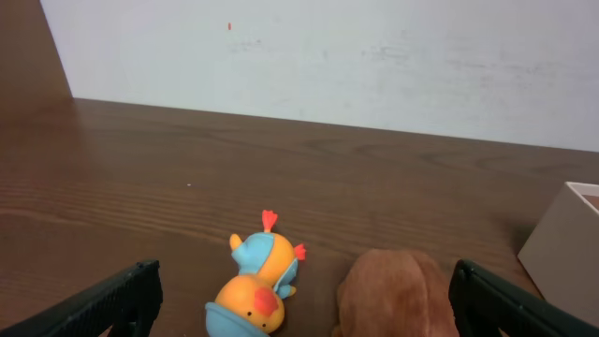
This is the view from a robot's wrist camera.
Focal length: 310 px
I need to line up with the duck near [257, 284]. How far sideways in mm? Roughly is fine.
Left: 33mm.
Operator question: is the plush near [398, 295] to the gripper's left in this view? Write 1 for yes and 0 for no.
0
In the camera's picture, would you move the gripper up or down to point at the duck near [257, 284]?
Down.
